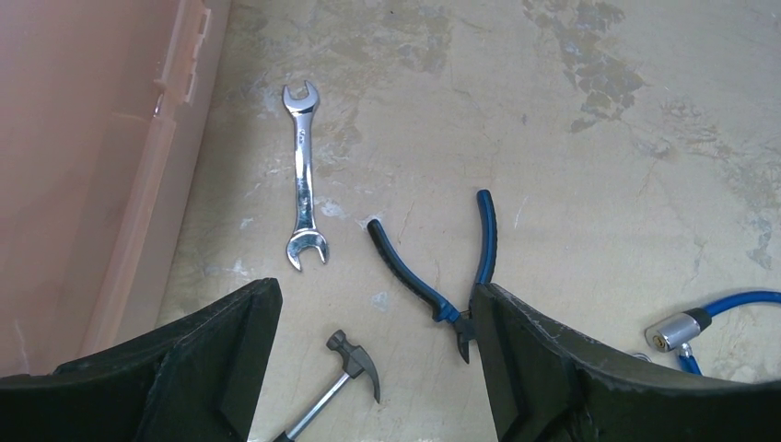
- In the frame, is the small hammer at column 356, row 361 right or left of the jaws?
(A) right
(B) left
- (B)
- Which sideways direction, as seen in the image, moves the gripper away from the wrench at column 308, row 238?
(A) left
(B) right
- (B)
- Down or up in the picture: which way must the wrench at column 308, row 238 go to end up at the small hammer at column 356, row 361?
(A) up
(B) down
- (B)
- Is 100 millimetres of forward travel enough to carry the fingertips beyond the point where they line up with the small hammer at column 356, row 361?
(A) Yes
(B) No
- (A)
